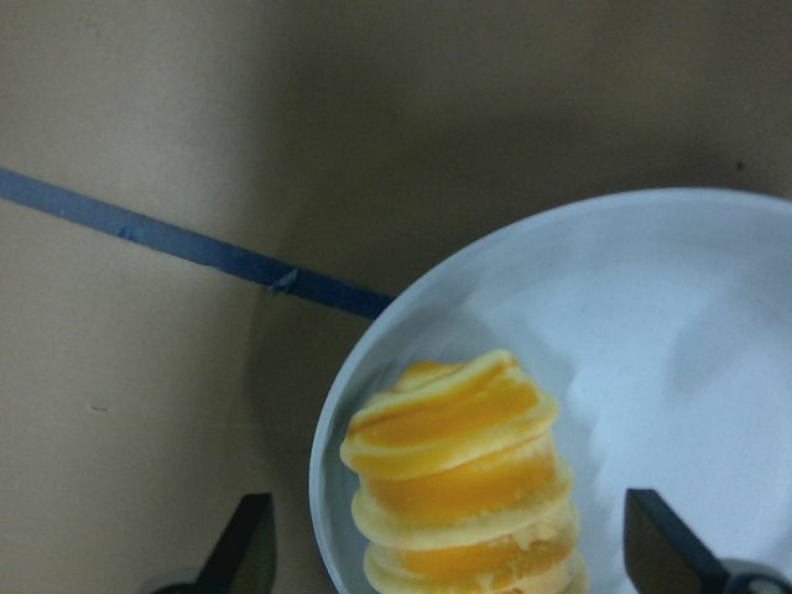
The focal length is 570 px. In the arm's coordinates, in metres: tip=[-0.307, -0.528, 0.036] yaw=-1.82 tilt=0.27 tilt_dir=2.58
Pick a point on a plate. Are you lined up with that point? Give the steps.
Plate: at (667, 333)
Where the gripper would land: (443, 504)
Error right in the picture ~ 0.068 m
Error up in the picture ~ 0.037 m
Picture right, in the arm's axes = (cos(yaw), sin(yaw)) = (cos(-1.82), sin(-1.82)) = (-0.247, -0.969)
Picture up, in the arm's axes = (-sin(yaw), cos(yaw)) = (0.969, -0.247)
Move = error right * picture right + error up * picture up = 0.068 * (-0.247, -0.969) + 0.037 * (0.969, -0.247) = (0.019, -0.075) m
New position = tip + move = (-0.307, -0.528) + (0.019, -0.075) = (-0.288, -0.603) m
Length of the move = sqrt(0.019**2 + (-0.075)**2) = 0.077 m
Lined up (within 0.02 m)? 0.077 >= 0.02, so no
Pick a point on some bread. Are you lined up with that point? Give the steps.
Bread: at (463, 483)
Where the gripper would land: (443, 504)
Error right in the picture ~ 0.005 m
Error up in the picture ~ 0.009 m
Picture right, in the arm's axes = (cos(yaw), sin(yaw)) = (cos(-1.82), sin(-1.82)) = (-0.247, -0.969)
Picture up, in the arm's axes = (-sin(yaw), cos(yaw)) = (0.969, -0.247)
Move = error right * picture right + error up * picture up = 0.005 * (-0.247, -0.969) + 0.009 * (0.969, -0.247) = (0.007, -0.007) m
New position = tip + move = (-0.307, -0.528) + (0.007, -0.007) = (-0.300, -0.535) m
Length of the move = sqrt(0.007**2 + (-0.007)**2) = 0.010 m
Lined up (within 0.02 m)? 0.010 < 0.02, so yes
